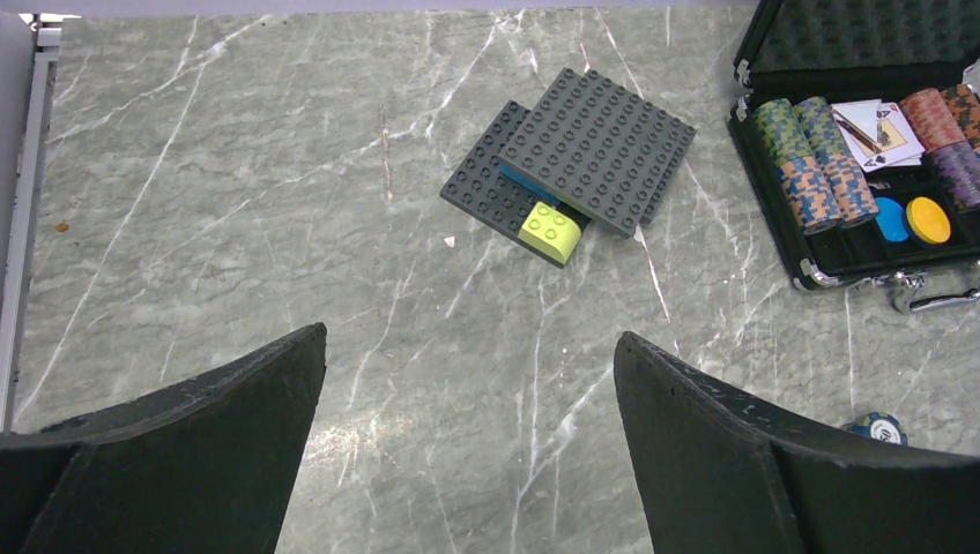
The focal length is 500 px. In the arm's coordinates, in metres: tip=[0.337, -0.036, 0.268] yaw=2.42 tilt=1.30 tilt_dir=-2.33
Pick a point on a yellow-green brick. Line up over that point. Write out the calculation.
Yellow-green brick: pixel (549, 231)
Spot straight below the gripper: (434, 434)
Error right in the picture ≈ 0.087 m
Error up in the picture ≈ 0.163 m
Picture right, in the arm's axes = (cos(yaw), sin(yaw)) = (cos(2.42), sin(2.42)) = (-0.751, 0.661)
Picture up, in the arm's axes = (-sin(yaw), cos(yaw)) = (-0.661, -0.751)
Move = error right * picture right + error up * picture up = 0.087 * (-0.751, 0.661) + 0.163 * (-0.661, -0.751) = (-0.173, -0.065) m
Goal = tip + move = (0.337, -0.036) + (-0.173, -0.065) = (0.164, -0.101) m
Length of the move = sqrt((-0.173)^2 + (-0.065)^2) = 0.185 m
Lined up already (within 0.02 m)? 0.185 >= 0.02, so no
